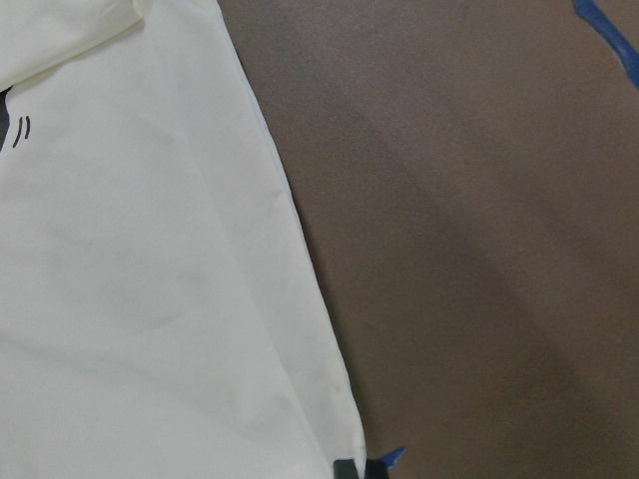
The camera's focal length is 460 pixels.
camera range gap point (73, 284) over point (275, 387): 4.1 centimetres
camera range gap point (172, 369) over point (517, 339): 3.4 centimetres
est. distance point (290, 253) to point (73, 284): 12.9 centimetres
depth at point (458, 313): 21.1 centimetres
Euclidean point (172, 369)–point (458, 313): 14.5 centimetres
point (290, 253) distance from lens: 23.3 centimetres
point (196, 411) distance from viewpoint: 22.9 centimetres
